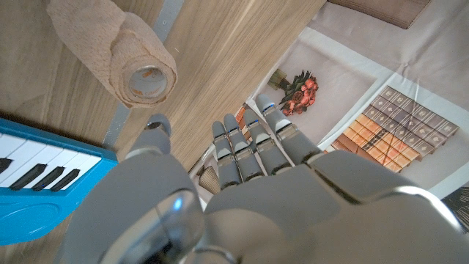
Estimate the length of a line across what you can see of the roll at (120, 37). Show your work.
True size ≈ 5.8 cm
Edges: (88, 67), (141, 19)
Size in pixels = √((141 − 88)² + (67 − 19)²) = 72 px
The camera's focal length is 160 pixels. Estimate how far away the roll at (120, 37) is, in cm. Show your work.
Depth = focal length × true size / size in pixels = 160 × 5.8 / 72 = 12.9 cm
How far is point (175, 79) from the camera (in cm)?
15.9
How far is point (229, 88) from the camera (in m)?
0.354
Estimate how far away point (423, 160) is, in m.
0.260
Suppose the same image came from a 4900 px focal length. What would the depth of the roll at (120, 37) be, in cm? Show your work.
Depth = focal length × true size / size in pixels = 4900 × 5.8 / 72 = 394.7 cm
